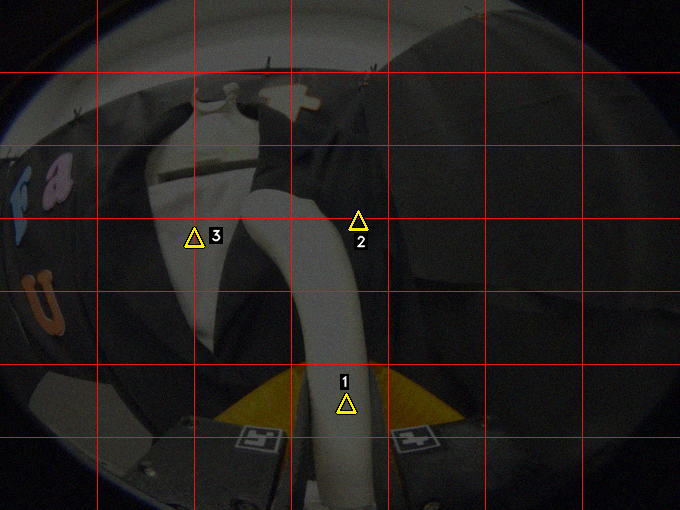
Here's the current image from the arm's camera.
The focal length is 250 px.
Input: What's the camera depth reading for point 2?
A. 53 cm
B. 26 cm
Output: B
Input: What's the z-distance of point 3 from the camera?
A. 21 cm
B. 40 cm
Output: A
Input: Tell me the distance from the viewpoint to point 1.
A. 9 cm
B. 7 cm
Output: A
